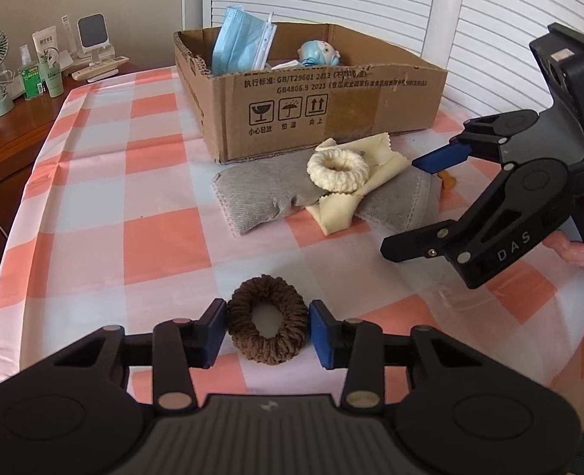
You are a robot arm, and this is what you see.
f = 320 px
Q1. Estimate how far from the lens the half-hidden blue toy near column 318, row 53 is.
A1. 36.3 centimeters

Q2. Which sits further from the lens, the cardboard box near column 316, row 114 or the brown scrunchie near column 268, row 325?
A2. The cardboard box

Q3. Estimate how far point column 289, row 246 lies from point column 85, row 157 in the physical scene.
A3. 21.0 centimeters

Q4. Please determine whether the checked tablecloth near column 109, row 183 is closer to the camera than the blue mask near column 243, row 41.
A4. Yes

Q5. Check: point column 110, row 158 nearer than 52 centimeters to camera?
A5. Yes

